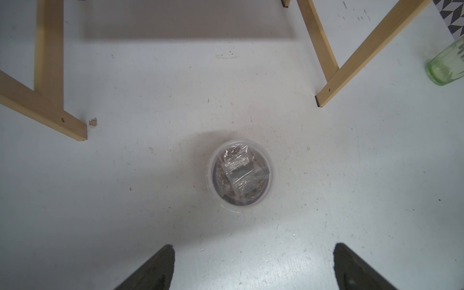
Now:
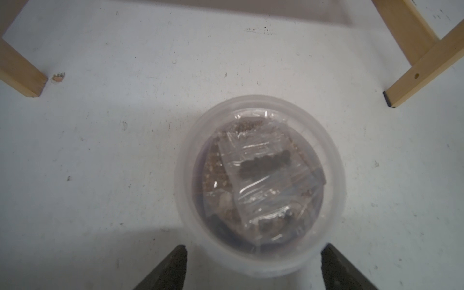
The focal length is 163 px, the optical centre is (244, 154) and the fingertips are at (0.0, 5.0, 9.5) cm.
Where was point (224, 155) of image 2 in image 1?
[224, 168]
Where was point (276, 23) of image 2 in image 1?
[238, 45]
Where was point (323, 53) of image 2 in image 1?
[274, 69]
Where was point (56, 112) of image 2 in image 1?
[103, 148]
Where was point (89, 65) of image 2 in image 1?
[110, 108]
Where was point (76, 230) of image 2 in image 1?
[146, 214]
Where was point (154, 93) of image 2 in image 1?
[163, 123]
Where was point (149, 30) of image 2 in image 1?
[144, 70]
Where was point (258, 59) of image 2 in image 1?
[229, 83]
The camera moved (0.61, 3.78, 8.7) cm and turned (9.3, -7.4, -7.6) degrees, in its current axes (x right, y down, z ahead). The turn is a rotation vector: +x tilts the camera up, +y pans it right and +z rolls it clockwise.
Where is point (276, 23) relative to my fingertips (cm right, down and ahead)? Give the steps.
In image 1: (238, 45)
Lens distortion: small
Corrected for the turn = (238, 45) rotated by (-9.3, 7.4, 7.6) degrees = (270, 81)
Disparity in y = 81 - 23 = 58 px
Pixels from centre = 81 - 154 = -73 px
Depth = (focal length * move down - pixels from centre * move ahead) / disparity = (163 * 3.78 - (-73) * 8.7) / 58 = (616.14 - (-635.1)) / 58 = 1251.24 / 58 = 21.6 cm
Right of the camera ≈ 4.1 cm
Down from the camera ≈ -16.4 cm
Offset = (right, down, depth) - fingertips = (4.1, -16.4, 21.6) - (0.0, 5.0, 9.5) = (4.1, -21.4, 12.1) cm
Would the fingertips close on that exact spot? no
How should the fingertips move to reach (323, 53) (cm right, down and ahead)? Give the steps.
In image 1: (274, 69)
Lens distortion: small
Corrected for the turn = (274, 69) rotated by (-9.3, 7.4, 7.6) degrees = (303, 104)
Disparity in y = 104 - 53 = 51 px
Pixels from centre = 104 - 154 = -50 px
Depth = (focal length * move down - pixels from centre * move ahead) / disparity = (163 * 3.78 - (-50) * 8.7) / 51 = (616.14 - (-435)) / 51 = 1051.14 / 51 = 20.6 cm
Right of the camera ≈ 9.9 cm
Down from the camera ≈ -12.1 cm
Offset = (right, down, depth) - fingertips = (9.9, -12.1, 20.6) - (0.0, 5.0, 9.5) = (9.9, -17.1, 11.1) cm
Would the fingertips close on that exact spot? no
